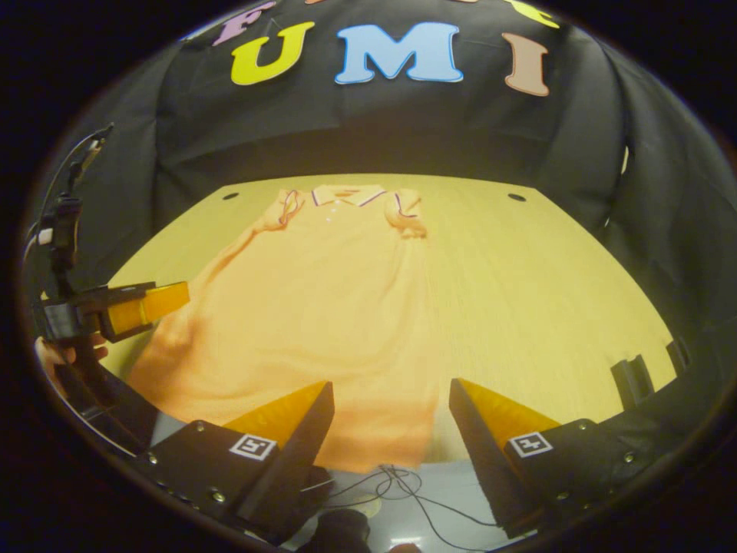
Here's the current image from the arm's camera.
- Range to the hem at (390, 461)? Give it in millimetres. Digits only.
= 134
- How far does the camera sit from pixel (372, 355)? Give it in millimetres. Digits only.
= 219
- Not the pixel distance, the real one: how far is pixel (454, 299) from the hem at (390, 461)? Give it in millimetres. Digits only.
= 208
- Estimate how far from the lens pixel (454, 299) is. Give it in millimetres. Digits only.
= 273
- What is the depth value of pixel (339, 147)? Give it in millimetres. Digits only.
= 633
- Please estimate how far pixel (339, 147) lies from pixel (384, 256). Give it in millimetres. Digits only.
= 506
